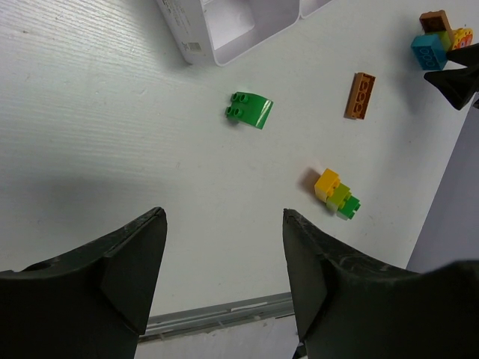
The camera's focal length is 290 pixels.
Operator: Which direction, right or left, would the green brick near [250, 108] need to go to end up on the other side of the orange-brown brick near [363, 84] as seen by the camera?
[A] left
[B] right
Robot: B
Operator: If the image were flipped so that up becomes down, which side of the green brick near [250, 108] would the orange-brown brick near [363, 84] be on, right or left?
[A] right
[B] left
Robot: A
